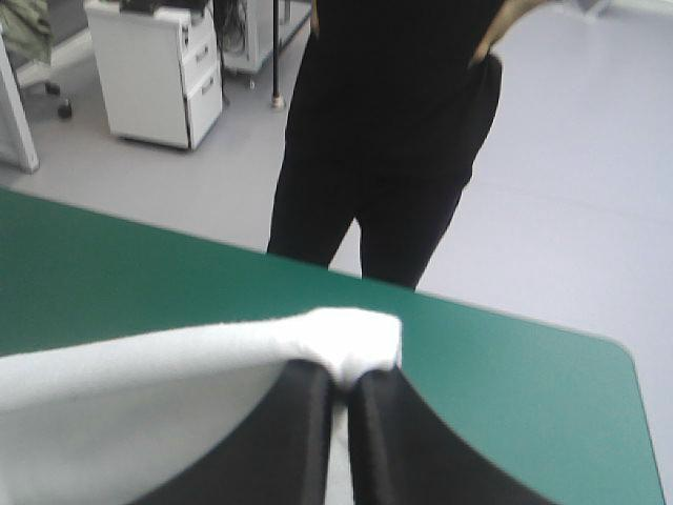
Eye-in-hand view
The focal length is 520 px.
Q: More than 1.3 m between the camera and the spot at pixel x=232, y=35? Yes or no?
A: yes
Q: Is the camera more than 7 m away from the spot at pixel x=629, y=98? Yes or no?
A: no
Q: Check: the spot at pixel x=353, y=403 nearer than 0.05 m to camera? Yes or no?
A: no
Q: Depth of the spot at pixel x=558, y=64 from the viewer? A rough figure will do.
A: about 3.5 m
